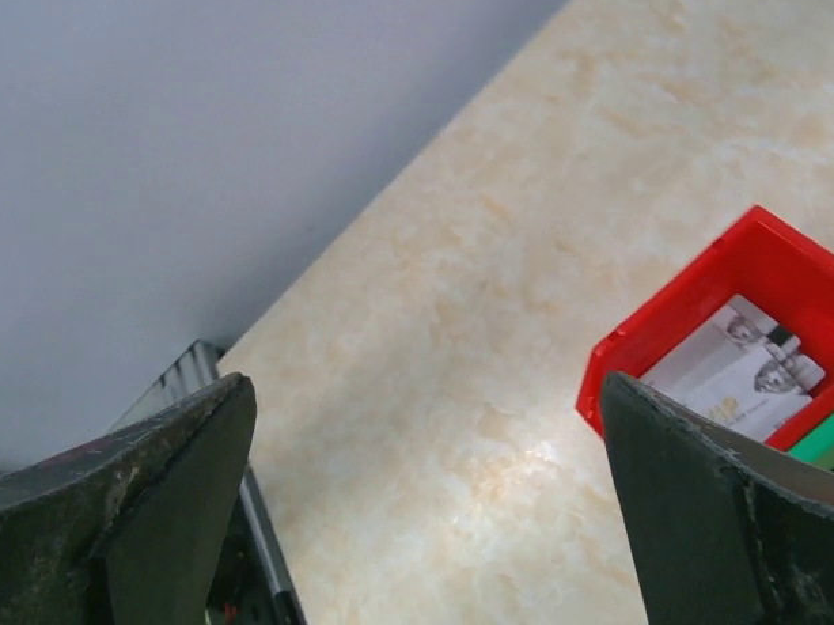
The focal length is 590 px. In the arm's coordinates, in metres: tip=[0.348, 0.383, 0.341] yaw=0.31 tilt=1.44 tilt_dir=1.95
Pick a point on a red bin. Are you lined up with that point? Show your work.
Red bin: at (751, 238)
Going straight down, the gripper lands at: (675, 555)
Gap right in the picture: about 0.099 m
Gap up in the picture: about 0.171 m
Picture right, in the arm's axes = (cos(yaw), sin(yaw)) = (cos(0.31), sin(0.31)) = (0.952, 0.305)
Picture up, in the arm's axes = (-sin(yaw), cos(yaw)) = (-0.305, 0.952)
Move = gap right * picture right + gap up * picture up = 0.099 * (0.952, 0.305) + 0.171 * (-0.305, 0.952) = (0.042, 0.193) m
New position = tip + move = (0.348, 0.383) + (0.042, 0.193) = (0.390, 0.576) m
Length of the move = sqrt(0.042^2 + 0.193^2) = 0.198 m
Lined up (within 0.02 m)? 0.198 >= 0.02, so no
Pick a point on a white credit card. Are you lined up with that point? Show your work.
White credit card: at (742, 372)
Going straight down, the gripper lands at: (675, 555)
Gap right in the picture: about 0.071 m
Gap up in the picture: about 0.103 m
Picture right, in the arm's axes = (cos(yaw), sin(yaw)) = (cos(0.31), sin(0.31)) = (0.952, 0.305)
Picture up, in the arm's axes = (-sin(yaw), cos(yaw)) = (-0.305, 0.952)
Move = gap right * picture right + gap up * picture up = 0.071 * (0.952, 0.305) + 0.103 * (-0.305, 0.952) = (0.036, 0.120) m
New position = tip + move = (0.348, 0.383) + (0.036, 0.120) = (0.384, 0.503) m
Length of the move = sqrt(0.036^2 + 0.120^2) = 0.125 m
Lined up (within 0.02 m)? 0.125 >= 0.02, so no
